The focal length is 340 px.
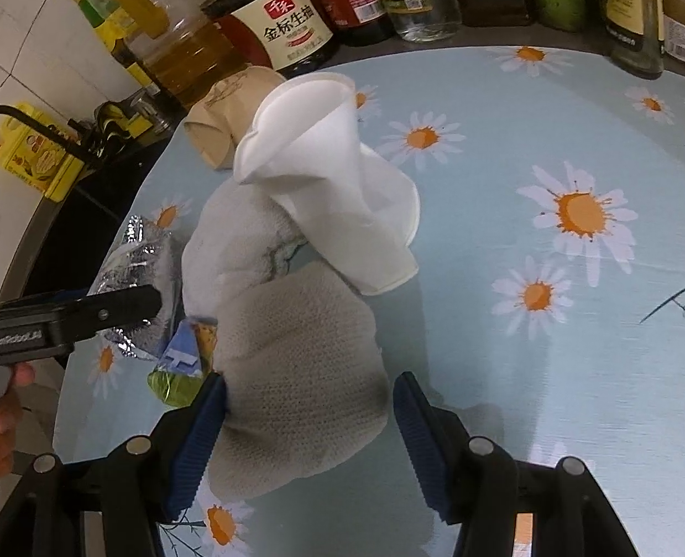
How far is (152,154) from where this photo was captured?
398 mm

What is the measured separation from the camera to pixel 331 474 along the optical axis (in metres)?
0.13

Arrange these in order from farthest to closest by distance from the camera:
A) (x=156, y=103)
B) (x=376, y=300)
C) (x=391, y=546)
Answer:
(x=156, y=103), (x=376, y=300), (x=391, y=546)

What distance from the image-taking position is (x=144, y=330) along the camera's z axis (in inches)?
6.46

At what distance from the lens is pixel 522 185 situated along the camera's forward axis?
0.15m

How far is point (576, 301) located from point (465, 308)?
5.1 cm

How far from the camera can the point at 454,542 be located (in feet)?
0.32

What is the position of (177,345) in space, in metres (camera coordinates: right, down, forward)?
(-0.088, 0.036, 0.164)

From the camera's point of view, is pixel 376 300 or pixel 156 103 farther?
pixel 156 103

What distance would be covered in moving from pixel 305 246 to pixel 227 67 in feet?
0.86

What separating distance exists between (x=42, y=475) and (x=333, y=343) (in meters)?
0.10

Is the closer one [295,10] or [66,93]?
[295,10]

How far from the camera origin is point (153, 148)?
0.39m

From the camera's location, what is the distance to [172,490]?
0.191 ft

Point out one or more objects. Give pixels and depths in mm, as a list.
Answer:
- foil [145,274]: 173 mm
- white cup [339,180]: 101 mm

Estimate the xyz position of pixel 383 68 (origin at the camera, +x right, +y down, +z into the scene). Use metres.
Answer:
(0.038, -0.173, 0.241)

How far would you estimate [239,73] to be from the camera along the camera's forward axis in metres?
0.22

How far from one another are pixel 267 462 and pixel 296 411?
0.02 meters
